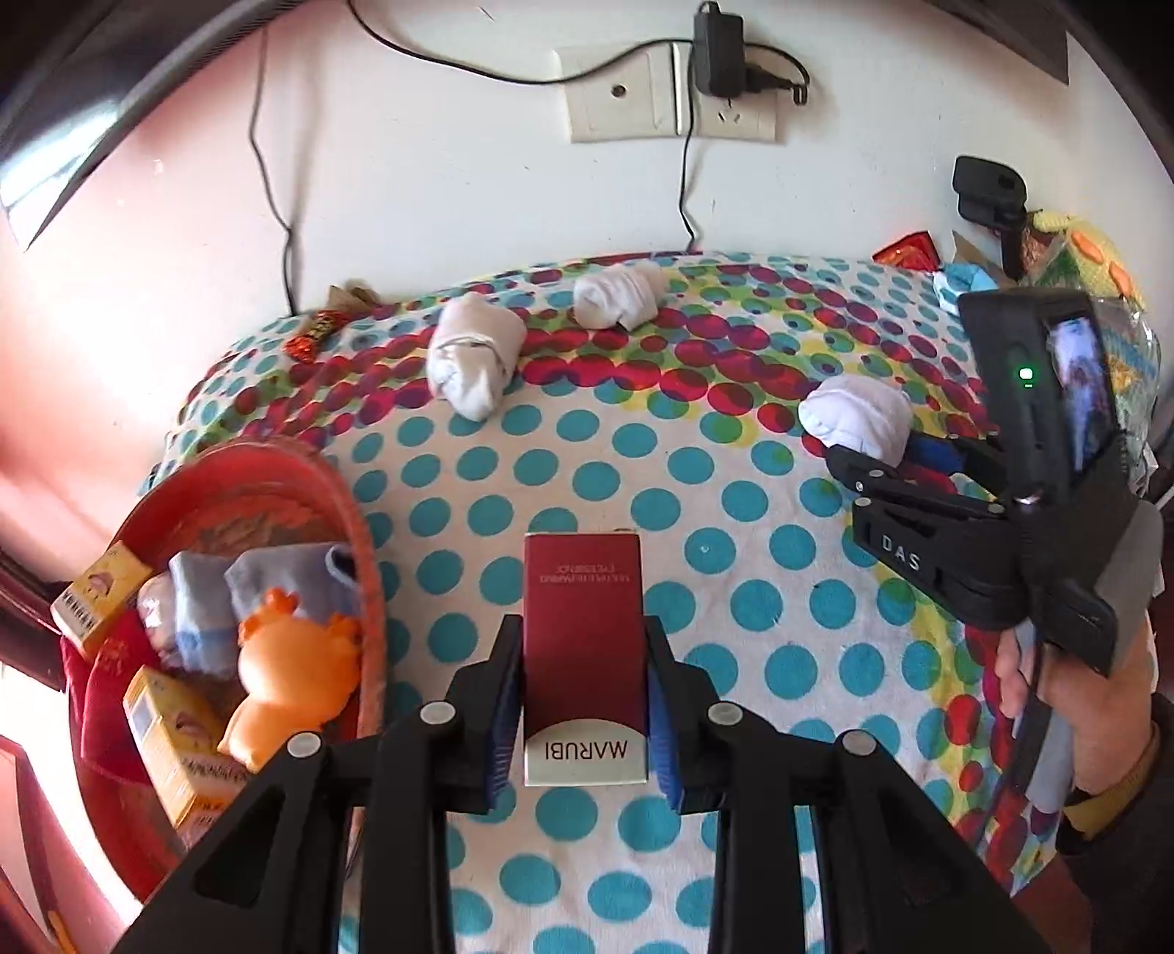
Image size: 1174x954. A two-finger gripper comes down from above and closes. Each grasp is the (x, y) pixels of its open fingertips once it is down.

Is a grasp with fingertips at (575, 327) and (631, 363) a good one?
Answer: No

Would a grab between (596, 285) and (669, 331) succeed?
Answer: Yes

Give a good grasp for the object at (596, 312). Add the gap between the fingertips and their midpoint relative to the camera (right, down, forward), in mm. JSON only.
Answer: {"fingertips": [[561, 309], [685, 311]], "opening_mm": 87, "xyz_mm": [30, -136, 289]}

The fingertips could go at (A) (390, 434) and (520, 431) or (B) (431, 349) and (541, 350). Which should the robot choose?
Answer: B

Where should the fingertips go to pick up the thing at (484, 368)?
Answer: [[420, 370], [531, 363]]

